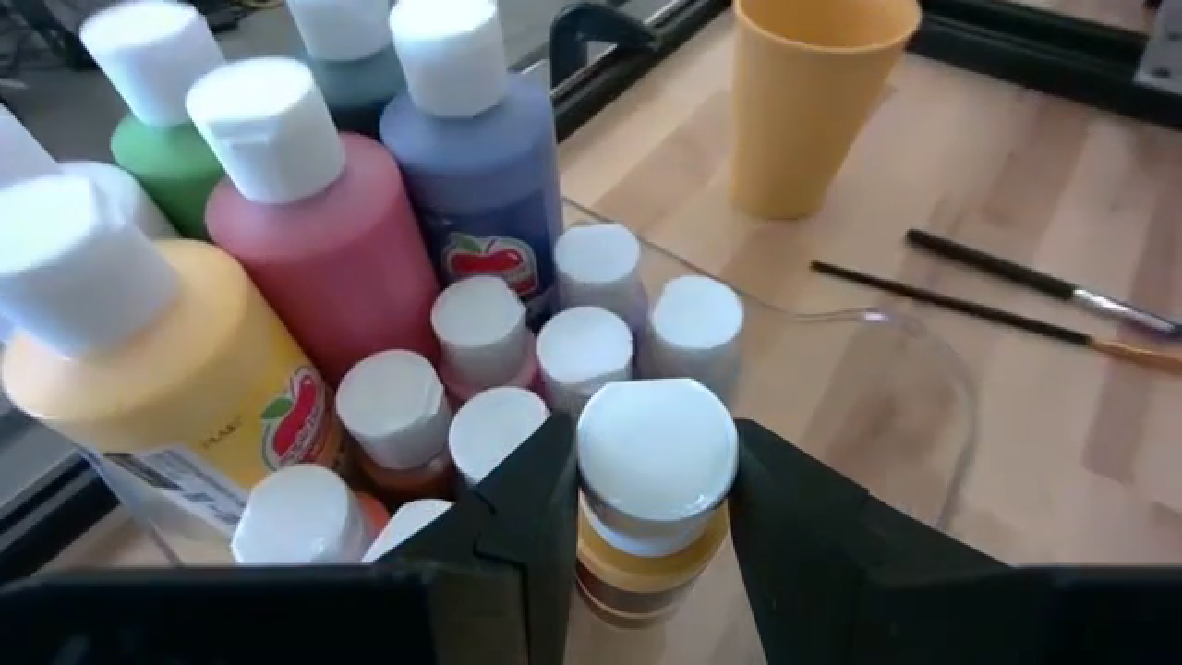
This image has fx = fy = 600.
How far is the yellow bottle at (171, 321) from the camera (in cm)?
12.9
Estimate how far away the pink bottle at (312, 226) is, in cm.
15.1
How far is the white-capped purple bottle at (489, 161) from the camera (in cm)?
17.5
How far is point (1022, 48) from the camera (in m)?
0.420
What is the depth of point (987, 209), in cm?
35.0
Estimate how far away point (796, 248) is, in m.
0.333
